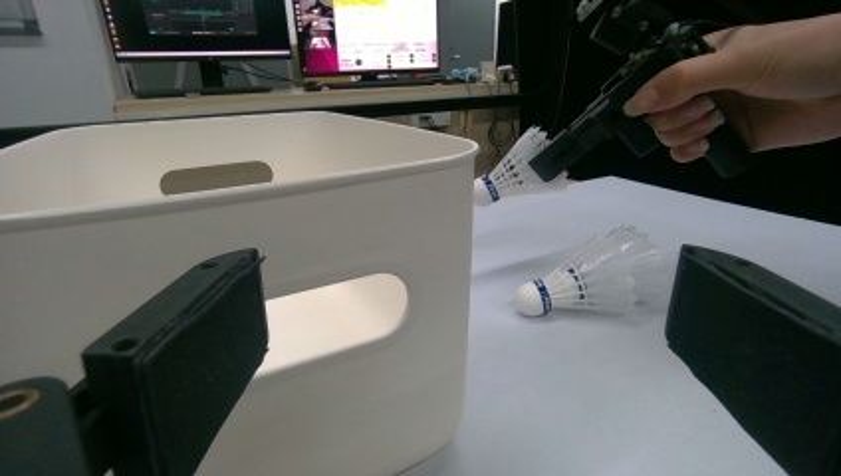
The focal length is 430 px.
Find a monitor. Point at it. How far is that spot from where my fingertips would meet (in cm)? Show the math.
Where the fingertips would meet: at (458, 266), depth ≈ 11.4 cm
Monitor: at (365, 38), depth ≈ 175.2 cm
Forward = object depth - fingertip depth = 175.2 - 11.4 = 163.8 cm
Right of the fingertips ≈ -23.6 cm
Down from the fingertips ≈ -82.3 cm
Total distance = sqrt(forward^2 + right^2 + down^2) = sqrt(163.8^2 + (-23.6)^2 + (-82.3)^2) = 184.8 cm
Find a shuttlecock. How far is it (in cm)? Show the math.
Pixel: (594, 282)
Edges: (571, 254), (610, 311)
Apparent size = sqrt((610 - 571)^2 + (311 - 254)^2) = 69 px
Physical size ≈ 5.2 cm
Depth = focal length * physical size / apparent size = 430 * 5.2 / 69 = 32.4 cm
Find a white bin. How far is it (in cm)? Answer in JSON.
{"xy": [354, 217], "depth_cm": 13.9}
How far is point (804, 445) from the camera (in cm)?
6.3
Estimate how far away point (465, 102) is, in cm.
150.0
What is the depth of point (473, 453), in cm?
21.4
